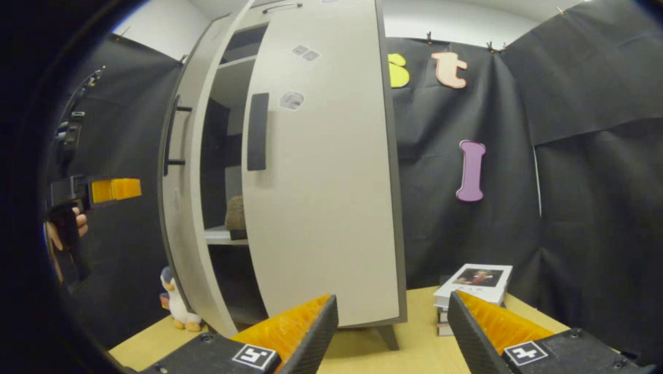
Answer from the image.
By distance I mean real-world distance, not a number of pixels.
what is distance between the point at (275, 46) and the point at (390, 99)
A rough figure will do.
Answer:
It comes to 269mm.
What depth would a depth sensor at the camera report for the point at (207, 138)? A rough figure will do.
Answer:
Maybe 615mm.
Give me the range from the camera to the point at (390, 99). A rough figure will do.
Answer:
It's about 395mm away.
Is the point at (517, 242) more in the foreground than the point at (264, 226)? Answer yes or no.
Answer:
No.
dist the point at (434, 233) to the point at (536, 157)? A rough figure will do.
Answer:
They're about 632mm apart.
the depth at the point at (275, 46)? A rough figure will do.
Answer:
380mm or so.
